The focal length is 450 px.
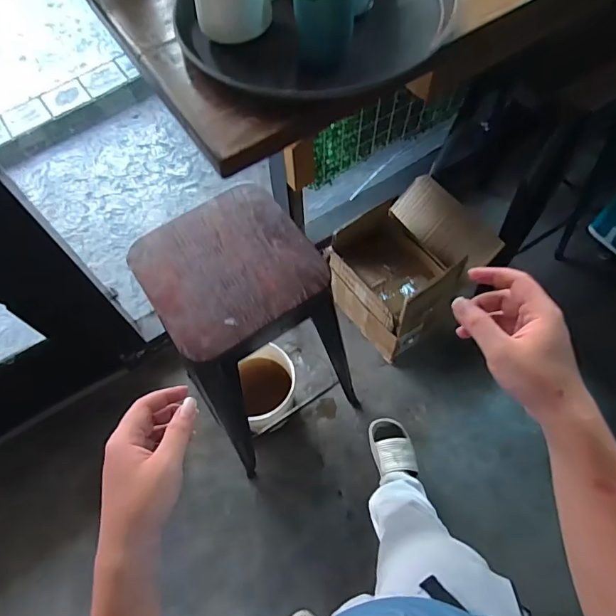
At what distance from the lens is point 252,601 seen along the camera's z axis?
48.17 inches

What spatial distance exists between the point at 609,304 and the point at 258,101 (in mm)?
1628

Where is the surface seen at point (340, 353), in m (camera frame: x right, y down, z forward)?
(0.082, 0.119, 1.146)

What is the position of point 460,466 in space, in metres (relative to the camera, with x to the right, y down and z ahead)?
(0.476, 0.498, 1.387)

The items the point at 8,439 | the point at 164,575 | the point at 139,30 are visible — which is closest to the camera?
the point at 139,30

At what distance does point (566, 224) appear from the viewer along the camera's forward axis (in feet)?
5.349

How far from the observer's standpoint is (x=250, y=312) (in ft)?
2.575

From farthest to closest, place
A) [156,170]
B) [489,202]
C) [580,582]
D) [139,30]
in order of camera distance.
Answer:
[156,170] → [489,202] → [139,30] → [580,582]

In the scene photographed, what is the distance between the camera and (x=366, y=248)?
1.454 meters

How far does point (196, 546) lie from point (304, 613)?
372 mm

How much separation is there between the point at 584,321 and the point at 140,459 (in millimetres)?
1848

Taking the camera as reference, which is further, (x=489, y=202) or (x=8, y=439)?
(x=489, y=202)

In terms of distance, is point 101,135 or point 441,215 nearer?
point 441,215

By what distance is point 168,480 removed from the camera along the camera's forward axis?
34.5cm

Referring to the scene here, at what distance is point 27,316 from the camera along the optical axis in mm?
1142

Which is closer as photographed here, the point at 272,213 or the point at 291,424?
the point at 272,213

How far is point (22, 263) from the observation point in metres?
1.023

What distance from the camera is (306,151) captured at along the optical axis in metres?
1.219

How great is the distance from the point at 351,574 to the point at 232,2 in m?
1.346

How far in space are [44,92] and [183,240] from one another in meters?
1.928

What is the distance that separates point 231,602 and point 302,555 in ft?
0.786

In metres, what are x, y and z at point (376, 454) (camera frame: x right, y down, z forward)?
(0.204, 0.443, 1.321)

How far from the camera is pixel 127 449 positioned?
0.342 metres
